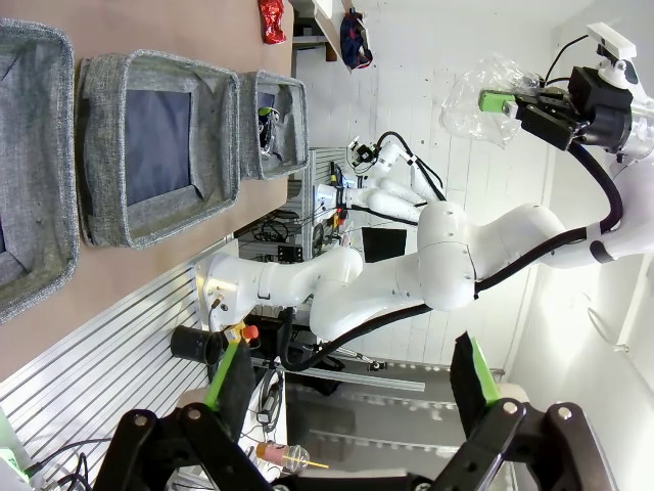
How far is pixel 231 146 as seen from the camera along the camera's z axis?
1.917ft

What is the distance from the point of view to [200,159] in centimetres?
58.7

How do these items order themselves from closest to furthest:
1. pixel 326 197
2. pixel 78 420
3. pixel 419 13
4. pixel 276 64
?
pixel 78 420 → pixel 276 64 → pixel 326 197 → pixel 419 13

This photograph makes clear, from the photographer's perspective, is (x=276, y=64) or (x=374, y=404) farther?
(x=374, y=404)

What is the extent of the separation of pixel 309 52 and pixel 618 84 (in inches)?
147.52

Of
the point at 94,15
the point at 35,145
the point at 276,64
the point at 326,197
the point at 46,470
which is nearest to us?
the point at 35,145

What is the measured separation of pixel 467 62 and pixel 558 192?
59.18 inches

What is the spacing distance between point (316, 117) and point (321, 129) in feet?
0.465

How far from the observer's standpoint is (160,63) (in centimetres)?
39.3

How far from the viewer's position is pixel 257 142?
0.665m

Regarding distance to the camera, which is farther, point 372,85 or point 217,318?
point 372,85

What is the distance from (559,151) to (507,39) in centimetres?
121.6

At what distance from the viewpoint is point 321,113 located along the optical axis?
3.610 meters

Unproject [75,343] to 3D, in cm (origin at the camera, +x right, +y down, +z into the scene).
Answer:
(-42.4, 15.3, 50.2)

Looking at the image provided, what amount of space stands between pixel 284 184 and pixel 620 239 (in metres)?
0.873

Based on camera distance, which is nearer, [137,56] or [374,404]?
[137,56]

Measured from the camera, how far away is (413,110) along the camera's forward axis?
132.79 inches

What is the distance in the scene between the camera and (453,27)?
3.044 m

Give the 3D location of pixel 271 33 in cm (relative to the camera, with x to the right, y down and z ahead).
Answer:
(-13.8, -50.8, 75.8)

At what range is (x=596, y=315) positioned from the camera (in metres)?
2.099

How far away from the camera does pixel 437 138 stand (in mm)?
3371

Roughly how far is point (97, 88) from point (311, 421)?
350.2 centimetres

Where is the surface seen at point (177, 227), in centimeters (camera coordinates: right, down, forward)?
(-20.0, -3.1, 45.8)
